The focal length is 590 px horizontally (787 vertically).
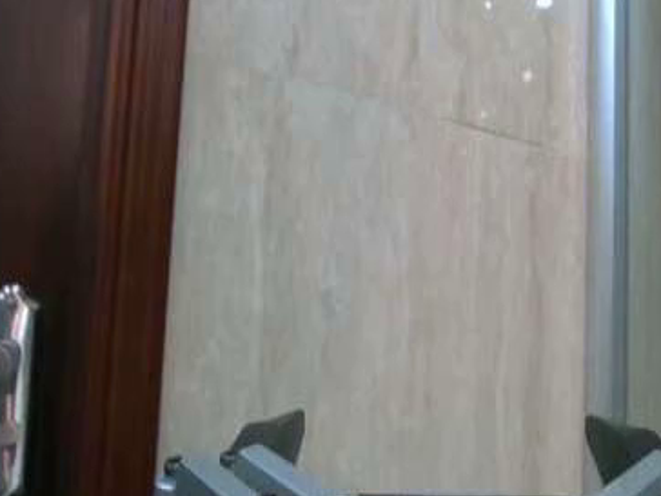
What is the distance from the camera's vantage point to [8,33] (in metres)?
0.580

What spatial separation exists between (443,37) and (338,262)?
230 mm

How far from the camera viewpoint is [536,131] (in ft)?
2.234

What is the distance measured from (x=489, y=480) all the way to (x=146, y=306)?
378mm

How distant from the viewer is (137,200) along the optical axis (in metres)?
0.507

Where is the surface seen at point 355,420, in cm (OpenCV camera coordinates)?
(2.7, 12.6, 57.9)

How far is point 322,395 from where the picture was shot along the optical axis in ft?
1.866

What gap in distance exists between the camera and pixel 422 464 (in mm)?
601

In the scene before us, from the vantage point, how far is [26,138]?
58.0 cm

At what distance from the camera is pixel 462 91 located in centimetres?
64.6

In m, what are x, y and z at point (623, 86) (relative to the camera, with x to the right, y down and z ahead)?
(0.374, -0.155, 0.697)

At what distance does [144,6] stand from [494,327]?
1.388ft

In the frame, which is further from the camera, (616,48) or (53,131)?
(616,48)

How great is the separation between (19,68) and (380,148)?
33.8 centimetres

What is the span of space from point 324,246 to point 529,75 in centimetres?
30.8

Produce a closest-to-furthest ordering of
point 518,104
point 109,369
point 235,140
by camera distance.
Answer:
point 109,369 < point 235,140 < point 518,104

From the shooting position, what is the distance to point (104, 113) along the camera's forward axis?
51.2 centimetres

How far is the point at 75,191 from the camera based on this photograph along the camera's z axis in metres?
0.591

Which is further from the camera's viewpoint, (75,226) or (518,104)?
(518,104)

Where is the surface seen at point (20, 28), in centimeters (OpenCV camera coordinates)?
(-28.0, -15.2, 58.4)

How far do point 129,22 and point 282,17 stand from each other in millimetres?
138

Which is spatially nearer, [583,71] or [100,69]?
[100,69]

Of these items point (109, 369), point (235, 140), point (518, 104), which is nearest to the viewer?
point (109, 369)
